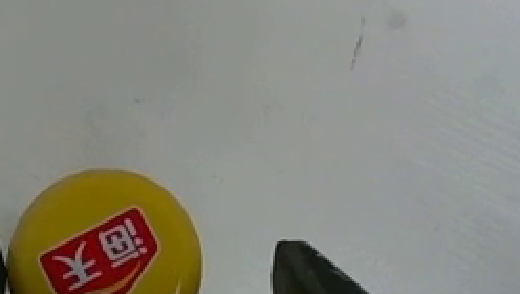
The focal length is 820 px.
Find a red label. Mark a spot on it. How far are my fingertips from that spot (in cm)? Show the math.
Where the fingertips would meet: pixel (134, 260), depth ≈ 14.9 cm
Red label: pixel (103, 261), depth ≈ 13.6 cm
Forward = object depth - fingertip depth = 13.6 - 14.9 = -1.3 cm
Right of the fingertips ≈ -0.5 cm
Down from the fingertips ≈ -0.1 cm
Total distance = sqrt(forward^2 + right^2 + down^2) = sqrt((-1.3)^2 + (-0.5)^2 + (-0.1)^2) = 1.4 cm
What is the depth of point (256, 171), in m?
0.339
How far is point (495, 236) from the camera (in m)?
0.339
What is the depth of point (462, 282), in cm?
33.4
